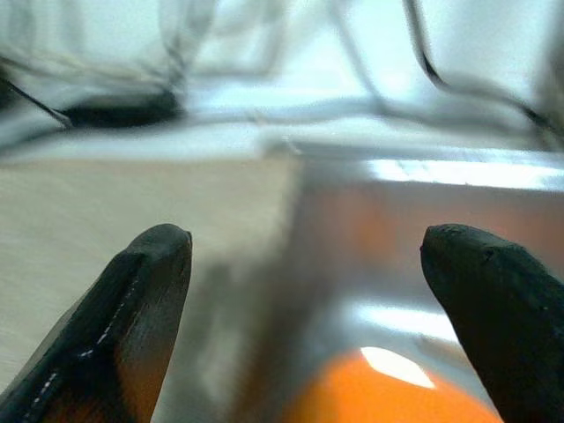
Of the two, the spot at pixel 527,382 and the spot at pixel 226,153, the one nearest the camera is the spot at pixel 527,382.
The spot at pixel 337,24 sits 0.35 m from the camera.
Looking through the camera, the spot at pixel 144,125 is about 0.40 m away.
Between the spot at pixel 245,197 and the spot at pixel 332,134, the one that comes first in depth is the spot at pixel 245,197.
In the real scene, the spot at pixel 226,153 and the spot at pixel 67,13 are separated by 0.29 m, point to point.
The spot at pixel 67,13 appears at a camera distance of 0.43 m.
